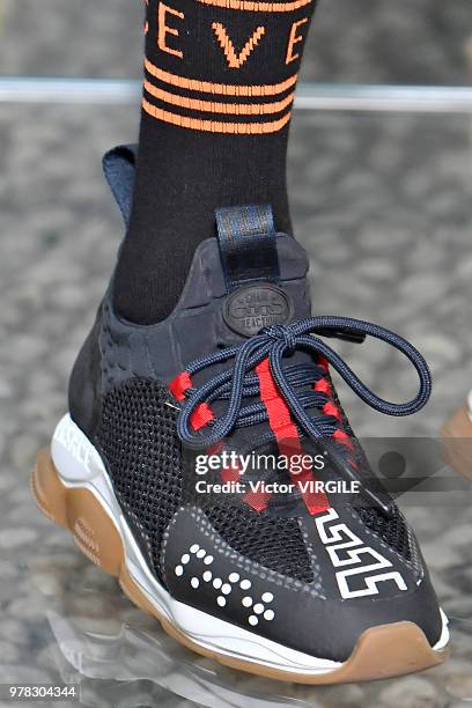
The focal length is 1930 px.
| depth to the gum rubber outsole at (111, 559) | 1.154 metres |
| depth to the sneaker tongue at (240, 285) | 1.118 metres |
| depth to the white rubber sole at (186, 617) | 1.084 metres |
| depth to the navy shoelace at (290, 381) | 1.113 metres |
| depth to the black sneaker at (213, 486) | 1.098 metres |
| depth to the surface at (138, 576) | 1.131 metres |
